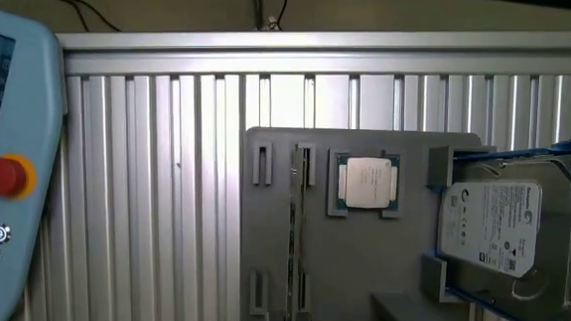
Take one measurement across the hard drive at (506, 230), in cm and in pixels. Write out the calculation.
Physical size ≈ 10.3 cm
Opposite edges: (506, 156), (506, 315)
Size in pixels = 315 − 156 = 159 px
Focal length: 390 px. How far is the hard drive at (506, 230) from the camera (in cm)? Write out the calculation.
Depth = focal length × physical size ÷ size in pixels = 390 × 10.3 ÷ 159 = 25.3 cm
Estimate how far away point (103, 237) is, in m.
0.352
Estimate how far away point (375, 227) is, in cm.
34.5
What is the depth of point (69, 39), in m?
0.336
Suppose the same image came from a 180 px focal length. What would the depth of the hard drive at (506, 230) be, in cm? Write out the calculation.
Depth = focal length × physical size ÷ size in pixels = 180 × 10.3 ÷ 159 = 11.7 cm
